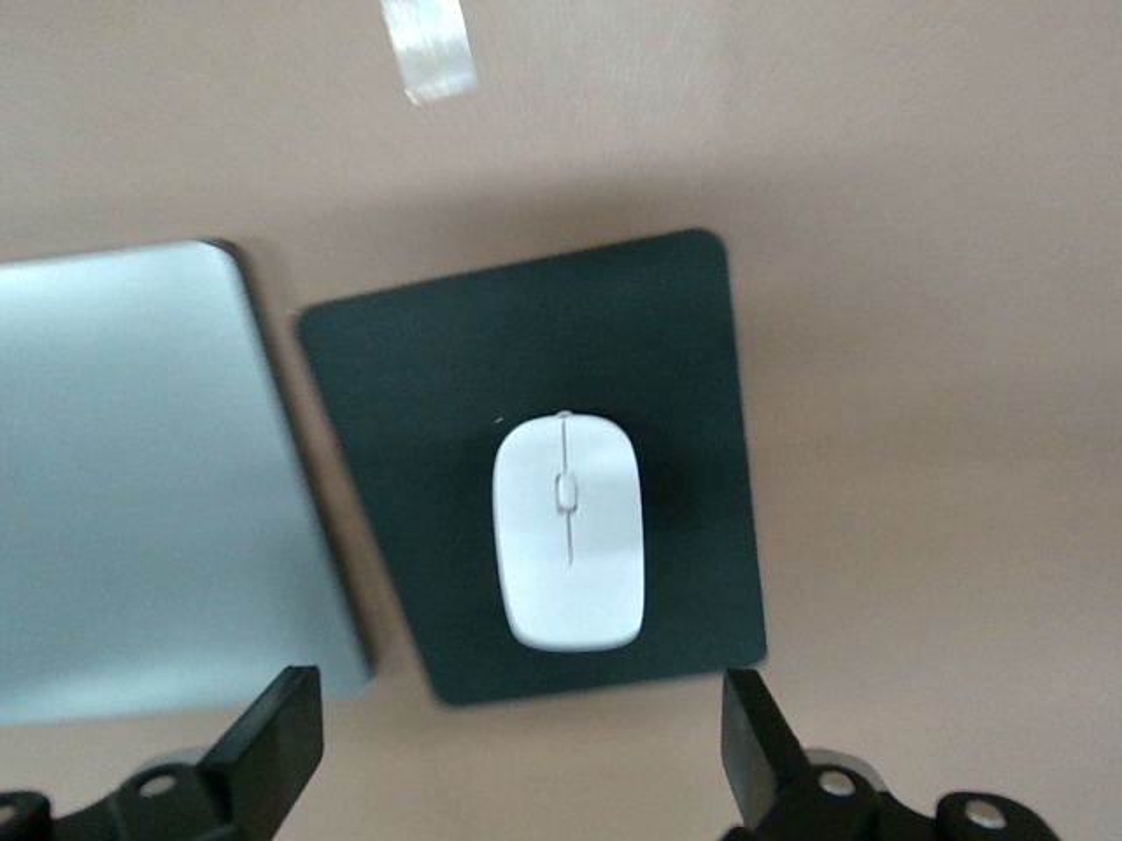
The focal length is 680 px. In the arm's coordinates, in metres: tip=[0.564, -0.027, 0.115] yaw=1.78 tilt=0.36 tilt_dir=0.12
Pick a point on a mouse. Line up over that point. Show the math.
Mouse: pixel (567, 530)
Going straight down, the gripper lands at: (548, 460)
Gap right in the picture ≈ 0.008 m
Gap up in the picture ≈ -0.027 m
Picture right, in the arm's axes = (cos(yaw), sin(yaw)) = (cos(1.78), sin(1.78)) = (-0.208, 0.978)
Picture up, in the arm's axes = (-sin(yaw), cos(yaw)) = (-0.978, -0.208)
Move = gap right · picture right + gap up · picture up = 0.008 · (-0.208, 0.978) + (-0.027) · (-0.978, -0.208) = (0.025, 0.013) m
Goal = tip + move = (0.564, -0.027) + (0.025, 0.013) = (0.589, -0.014) m
Length of the move = √(0.025² + 0.013²) = 0.028 m
Lined up before moving (within 0.02 m)? 0.028 ≥ 0.02, so no
